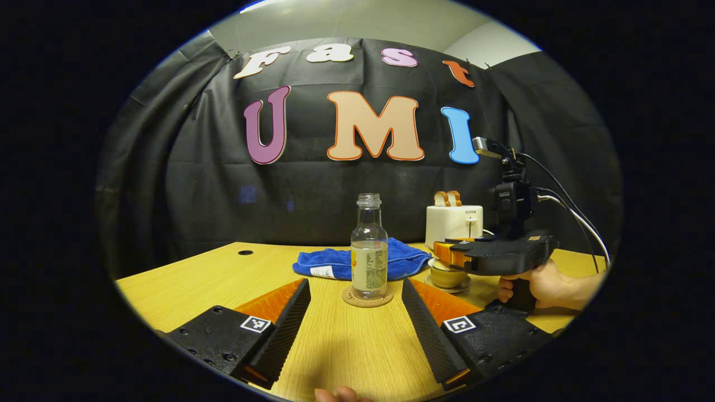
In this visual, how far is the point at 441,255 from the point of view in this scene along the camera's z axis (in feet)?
0.846

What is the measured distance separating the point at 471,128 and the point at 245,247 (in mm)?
1087

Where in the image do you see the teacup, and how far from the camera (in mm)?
[447,277], 243 mm

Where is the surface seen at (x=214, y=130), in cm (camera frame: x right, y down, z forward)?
(-60.1, -34.3, 50.7)

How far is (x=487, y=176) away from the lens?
0.614 metres

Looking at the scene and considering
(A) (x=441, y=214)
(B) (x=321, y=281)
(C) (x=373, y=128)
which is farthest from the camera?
(C) (x=373, y=128)

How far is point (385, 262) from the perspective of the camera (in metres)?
0.265

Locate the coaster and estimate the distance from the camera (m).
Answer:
(367, 303), 0.251 m

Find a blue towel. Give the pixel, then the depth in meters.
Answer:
(330, 261), 0.398 meters

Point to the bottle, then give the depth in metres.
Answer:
(368, 248), 0.252 metres

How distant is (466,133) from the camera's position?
60.8 centimetres

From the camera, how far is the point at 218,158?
53.7 centimetres

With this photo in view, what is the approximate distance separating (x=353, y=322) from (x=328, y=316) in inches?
1.63

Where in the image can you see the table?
[184, 284]

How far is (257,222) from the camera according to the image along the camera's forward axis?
1.977 ft

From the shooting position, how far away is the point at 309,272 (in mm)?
367

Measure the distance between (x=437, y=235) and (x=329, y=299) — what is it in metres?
0.376

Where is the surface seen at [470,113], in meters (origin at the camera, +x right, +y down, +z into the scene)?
(0.525, -0.473, 0.609)

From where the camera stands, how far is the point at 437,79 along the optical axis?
0.591 metres

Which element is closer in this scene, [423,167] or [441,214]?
[441,214]

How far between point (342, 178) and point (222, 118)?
62.0cm

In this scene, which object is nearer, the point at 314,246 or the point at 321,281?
the point at 321,281
